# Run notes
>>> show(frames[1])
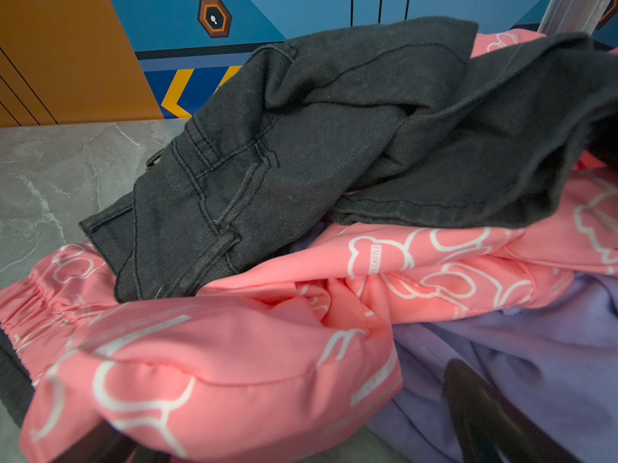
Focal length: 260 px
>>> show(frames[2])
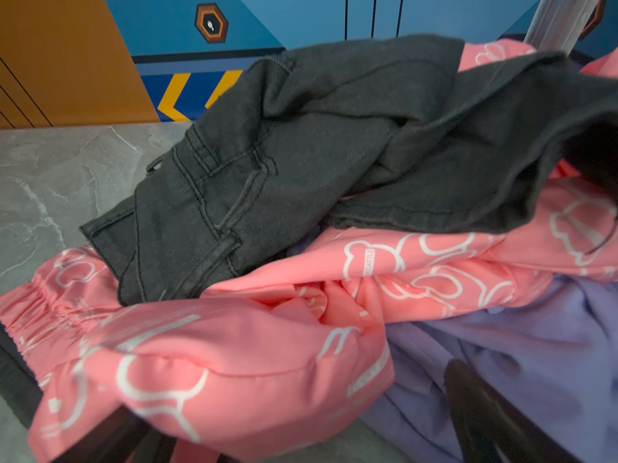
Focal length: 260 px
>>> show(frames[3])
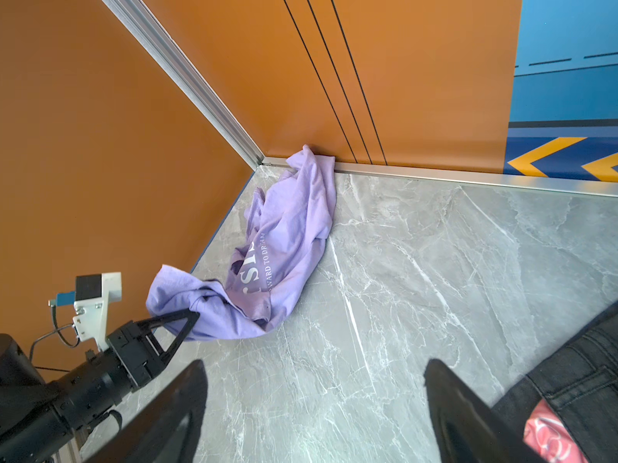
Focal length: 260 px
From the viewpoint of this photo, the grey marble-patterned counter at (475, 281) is 343 mm away.
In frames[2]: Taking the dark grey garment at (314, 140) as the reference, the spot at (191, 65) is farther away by 224 mm.
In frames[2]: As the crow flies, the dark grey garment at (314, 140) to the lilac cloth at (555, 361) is 165 mm.
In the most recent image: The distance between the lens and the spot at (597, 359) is 241 mm.
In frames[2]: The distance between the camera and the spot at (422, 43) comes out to 149 mm.
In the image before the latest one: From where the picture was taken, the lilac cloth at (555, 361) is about 114 mm away.
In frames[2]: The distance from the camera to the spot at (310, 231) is 172 mm.
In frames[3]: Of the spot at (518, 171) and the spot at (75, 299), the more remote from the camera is the spot at (518, 171).
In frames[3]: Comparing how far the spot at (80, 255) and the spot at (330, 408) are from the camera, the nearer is the spot at (330, 408).
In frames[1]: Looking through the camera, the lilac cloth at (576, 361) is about 110 mm away.
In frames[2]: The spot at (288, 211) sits 158 mm from the camera.
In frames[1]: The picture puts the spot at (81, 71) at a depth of 413 mm.
